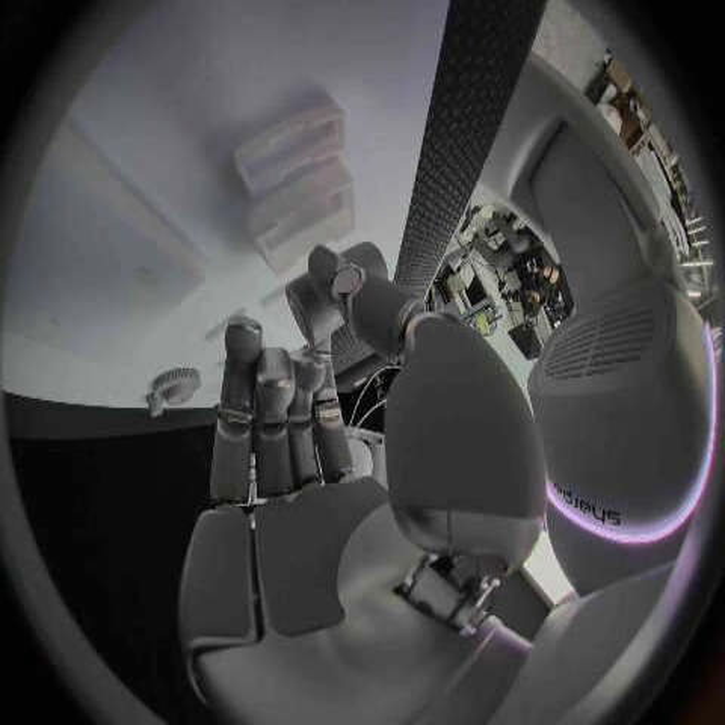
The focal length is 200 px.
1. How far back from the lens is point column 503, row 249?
1951 millimeters
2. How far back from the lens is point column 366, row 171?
118 millimeters
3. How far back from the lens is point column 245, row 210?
98 millimeters
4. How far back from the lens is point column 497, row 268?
1970 millimeters
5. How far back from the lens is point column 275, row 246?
134 millimeters
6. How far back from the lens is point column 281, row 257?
146 millimeters
